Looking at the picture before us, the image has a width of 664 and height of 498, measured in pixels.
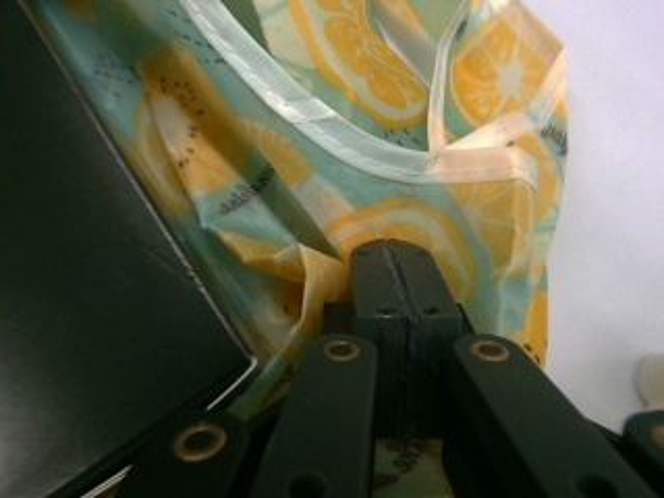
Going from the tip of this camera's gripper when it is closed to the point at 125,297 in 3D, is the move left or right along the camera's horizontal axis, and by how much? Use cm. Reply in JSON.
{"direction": "left", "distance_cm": 4.5}

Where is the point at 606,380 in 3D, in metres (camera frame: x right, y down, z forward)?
(0.077, 0.037, 0.123)

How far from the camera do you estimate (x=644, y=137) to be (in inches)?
5.78

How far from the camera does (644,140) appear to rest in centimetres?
14.7

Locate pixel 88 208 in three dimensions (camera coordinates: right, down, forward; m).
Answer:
(-0.039, -0.006, 0.073)

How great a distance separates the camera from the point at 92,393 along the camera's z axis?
66mm

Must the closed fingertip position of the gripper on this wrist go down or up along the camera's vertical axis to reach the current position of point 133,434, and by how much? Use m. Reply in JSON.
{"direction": "down", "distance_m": 0.018}

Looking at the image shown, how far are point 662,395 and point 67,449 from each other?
0.134 m

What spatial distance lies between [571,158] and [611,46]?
51mm

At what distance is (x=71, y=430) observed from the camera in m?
0.065

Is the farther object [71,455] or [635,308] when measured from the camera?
[635,308]

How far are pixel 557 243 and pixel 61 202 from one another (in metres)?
0.127

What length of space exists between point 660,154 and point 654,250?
1.37 inches

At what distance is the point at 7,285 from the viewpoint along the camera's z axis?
0.069 m

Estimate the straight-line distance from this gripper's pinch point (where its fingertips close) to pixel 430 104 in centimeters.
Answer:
4.7

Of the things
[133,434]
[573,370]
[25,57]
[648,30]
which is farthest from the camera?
[648,30]

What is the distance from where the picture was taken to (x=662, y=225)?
5.43 inches

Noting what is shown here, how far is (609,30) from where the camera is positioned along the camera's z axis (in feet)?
0.522

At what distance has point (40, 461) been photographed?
2.49 inches

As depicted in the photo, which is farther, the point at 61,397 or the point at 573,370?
the point at 573,370

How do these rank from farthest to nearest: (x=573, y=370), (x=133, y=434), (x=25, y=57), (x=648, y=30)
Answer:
(x=648, y=30), (x=573, y=370), (x=25, y=57), (x=133, y=434)

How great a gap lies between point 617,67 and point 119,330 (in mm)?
176

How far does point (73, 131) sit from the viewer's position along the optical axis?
77mm

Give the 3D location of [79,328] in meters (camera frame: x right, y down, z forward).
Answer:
(-0.038, 0.012, 0.068)

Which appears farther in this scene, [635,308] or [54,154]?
[635,308]

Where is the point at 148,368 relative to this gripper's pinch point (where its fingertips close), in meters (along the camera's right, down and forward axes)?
(-0.040, 0.011, -0.044)

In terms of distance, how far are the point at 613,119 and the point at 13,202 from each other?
16.8 cm
